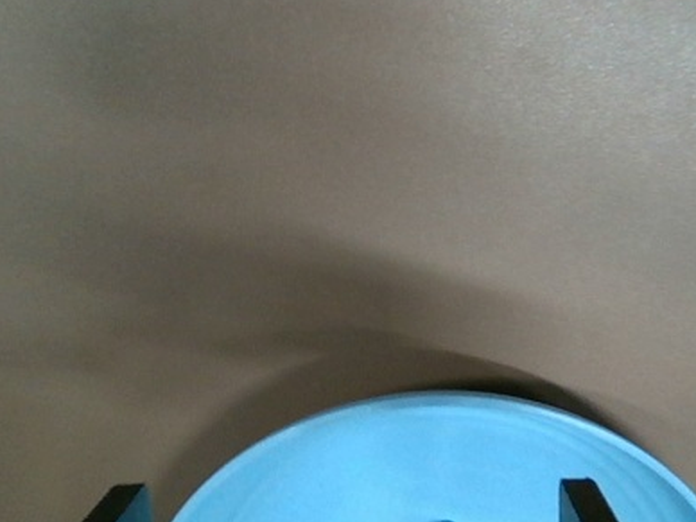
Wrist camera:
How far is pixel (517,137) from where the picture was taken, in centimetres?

19.6cm.

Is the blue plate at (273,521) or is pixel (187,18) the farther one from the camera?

The blue plate at (273,521).

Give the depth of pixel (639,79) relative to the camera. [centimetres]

18.8cm.

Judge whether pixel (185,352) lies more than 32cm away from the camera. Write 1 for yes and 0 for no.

0

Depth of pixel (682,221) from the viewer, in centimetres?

19.9cm.

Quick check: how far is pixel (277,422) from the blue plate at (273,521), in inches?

1.4in.

